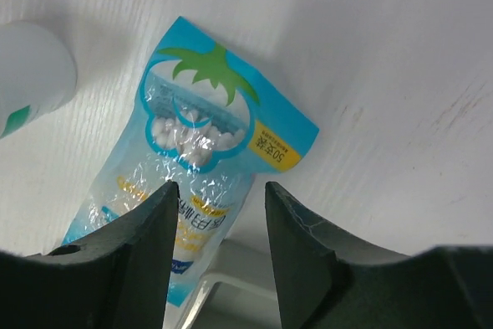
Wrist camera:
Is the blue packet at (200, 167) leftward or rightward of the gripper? left
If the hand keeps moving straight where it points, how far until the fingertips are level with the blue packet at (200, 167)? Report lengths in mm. 16 millimetres
